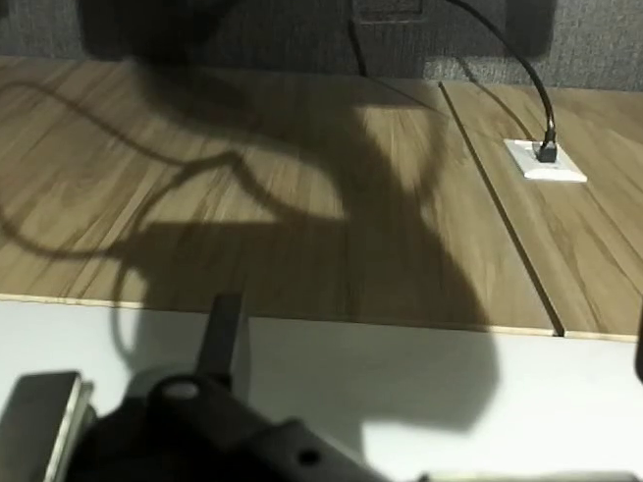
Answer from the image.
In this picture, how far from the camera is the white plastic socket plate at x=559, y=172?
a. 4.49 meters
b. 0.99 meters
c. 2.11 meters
b

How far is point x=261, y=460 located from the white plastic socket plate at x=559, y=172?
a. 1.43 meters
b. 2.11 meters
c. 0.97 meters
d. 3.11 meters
c

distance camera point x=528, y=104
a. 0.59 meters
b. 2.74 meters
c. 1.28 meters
c

